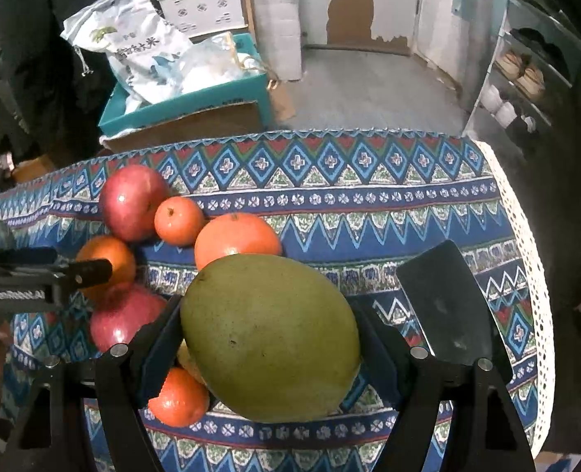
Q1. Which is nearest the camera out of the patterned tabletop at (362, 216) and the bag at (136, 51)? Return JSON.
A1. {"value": "patterned tabletop"}

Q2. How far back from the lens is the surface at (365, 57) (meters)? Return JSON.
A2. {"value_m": 1.177}

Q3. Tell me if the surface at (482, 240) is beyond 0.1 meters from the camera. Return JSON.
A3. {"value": true}

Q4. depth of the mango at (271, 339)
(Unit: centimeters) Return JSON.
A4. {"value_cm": 7.7}

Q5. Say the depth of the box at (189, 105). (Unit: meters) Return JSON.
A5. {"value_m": 0.397}

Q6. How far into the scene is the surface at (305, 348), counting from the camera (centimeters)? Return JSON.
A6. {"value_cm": 7.8}

